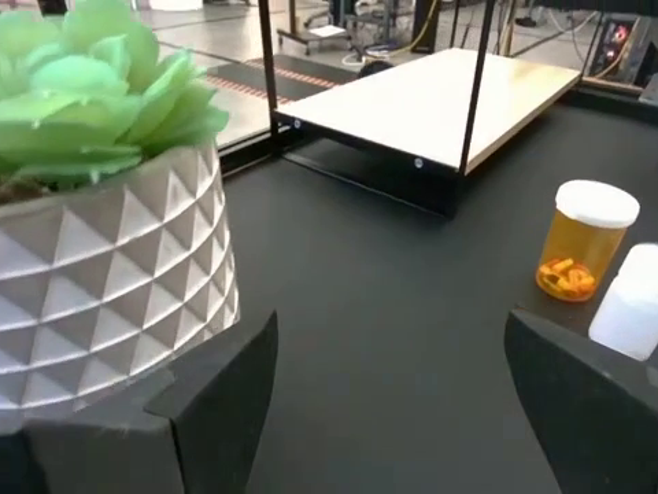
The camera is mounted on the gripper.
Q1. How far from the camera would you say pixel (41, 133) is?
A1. ~4.1 in.

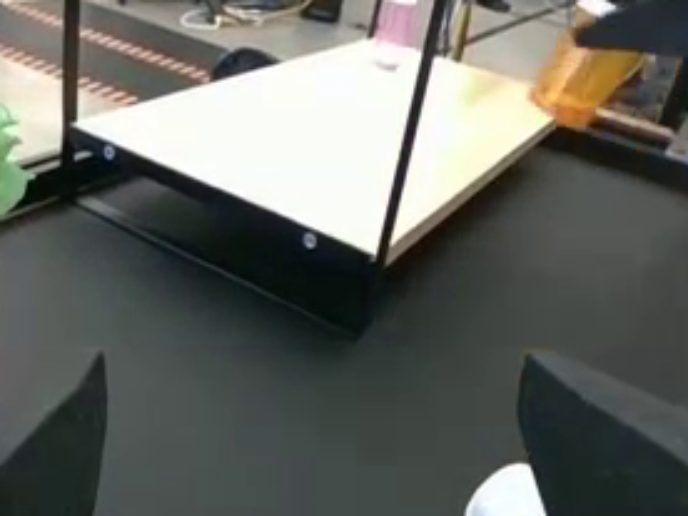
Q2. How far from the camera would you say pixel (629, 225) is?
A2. ~22.0 in.

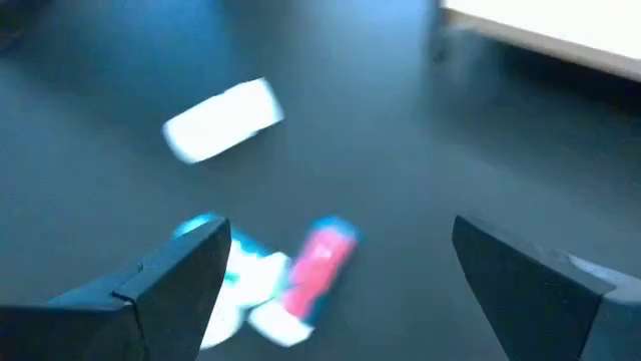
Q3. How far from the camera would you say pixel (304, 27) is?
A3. ~10.6 in.

